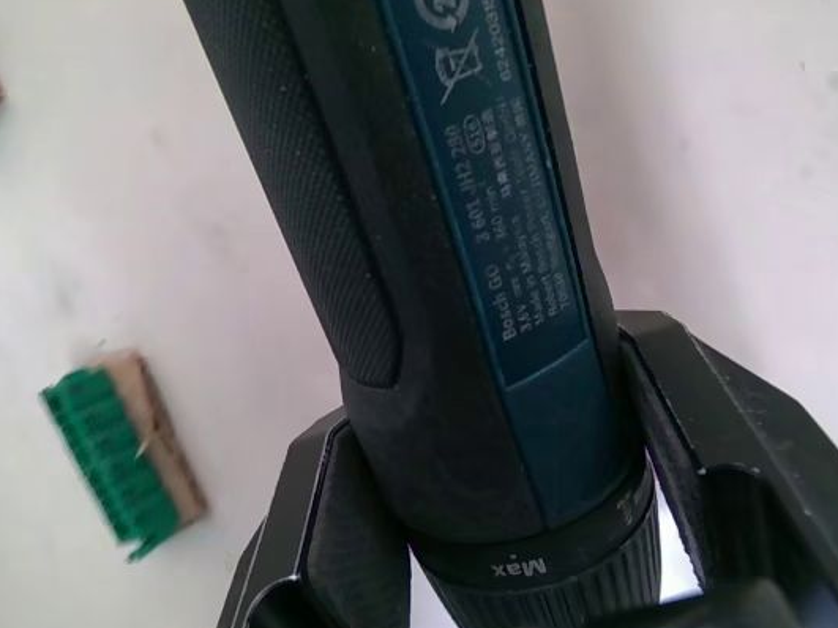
How much length does the green connector at (84, 404) have? Measure in cm. Answer: Roughly 4.3 cm
Please work out how wide the green connector at (84, 404) is. Measure in cm. Answer: Roughly 1.3 cm
Range to the green connector at (84, 404)? Measure in cm. Answer: Roughly 13.5 cm
